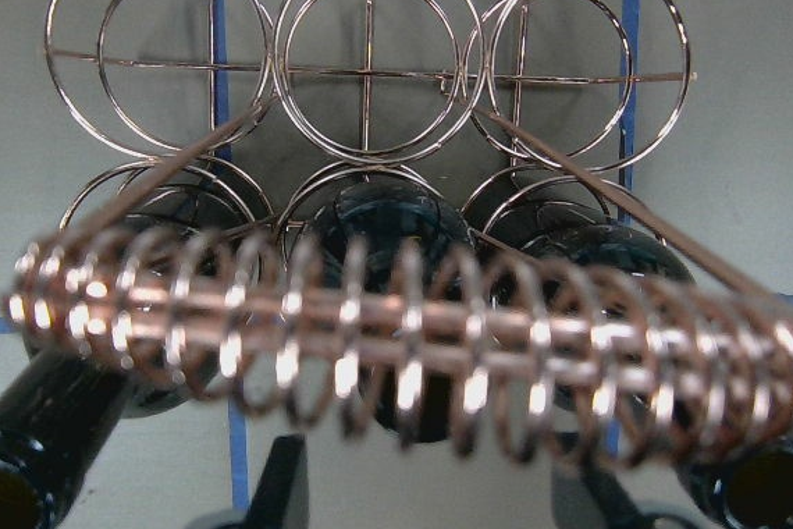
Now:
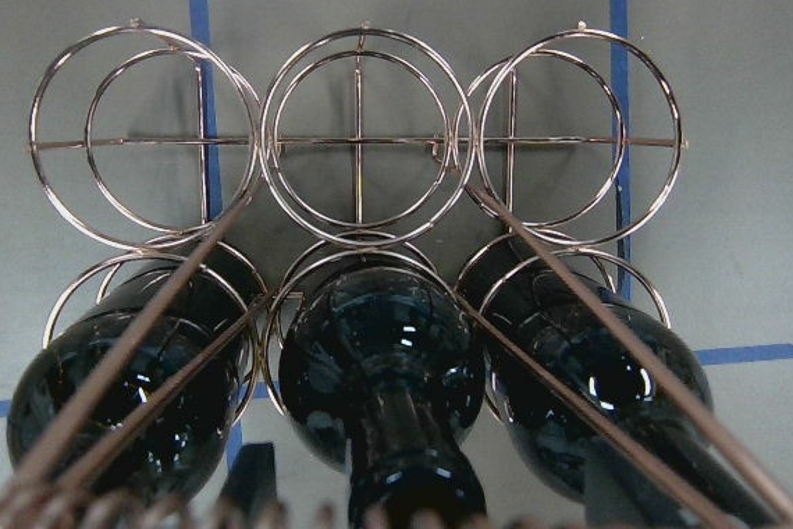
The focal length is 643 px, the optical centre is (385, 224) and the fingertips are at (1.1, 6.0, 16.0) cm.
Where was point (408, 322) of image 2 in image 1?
[415, 230]
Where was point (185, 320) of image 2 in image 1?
[193, 229]
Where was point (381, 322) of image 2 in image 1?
[389, 229]
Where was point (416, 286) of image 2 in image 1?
[425, 195]
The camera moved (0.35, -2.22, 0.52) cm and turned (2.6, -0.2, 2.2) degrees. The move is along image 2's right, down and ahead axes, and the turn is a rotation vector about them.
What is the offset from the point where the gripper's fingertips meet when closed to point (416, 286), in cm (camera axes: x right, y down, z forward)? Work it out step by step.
Match in image 1: (425, 195)
Lens distortion: small
Corrected for the turn = (425, 195) rotated by (-2.6, 0.2, -2.2) degrees = (427, 223)
Parallax in y = 223 − 286 = -63 px
Pixels from centre = 223 − 224 = -1 px
Depth = (focal length × move down − pixels from centre × move ahead) / parallax = (643 × (-2.22) − (-1) × 0.52) / (-63) = (-1427.46 − (-0.52)) / (-63) = -1426.94 / (-63) = 22.6 cm
Right of the camera = (x − centre x) × depth / focal length = (416 − 385) × 22.6 / 643 = 1.1 cm
Down from the camera = (y − centre y) × depth / focal length = (286 − 224) × 22.6 / 643 = 2.2 cm
From the fingertips = (right, down, depth) − fingertips = (1.1, 2.2, 22.6) − (1.1, 6.0, 16.0) = (0.0, -3.8, 6.6) cm
Would closing now pinch that exact spot? no
